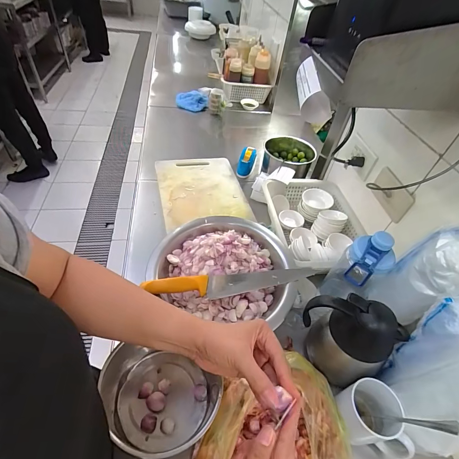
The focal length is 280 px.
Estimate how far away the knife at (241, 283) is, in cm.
56.4
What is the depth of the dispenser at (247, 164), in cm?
96.8
